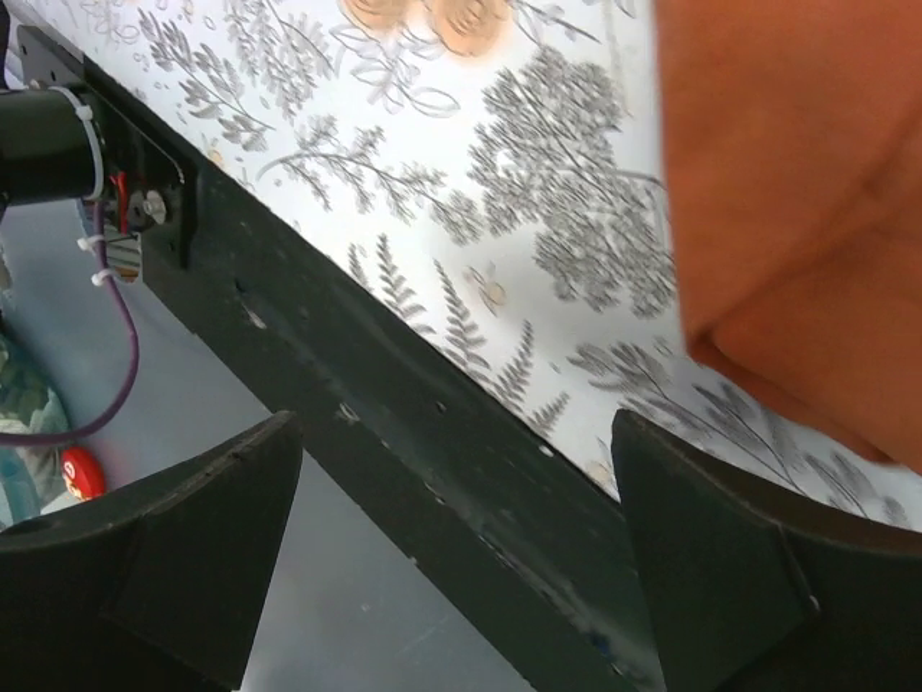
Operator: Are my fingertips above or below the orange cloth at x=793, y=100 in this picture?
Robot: below
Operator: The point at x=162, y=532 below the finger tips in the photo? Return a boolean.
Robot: true
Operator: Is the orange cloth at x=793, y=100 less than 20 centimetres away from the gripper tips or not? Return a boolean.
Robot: true
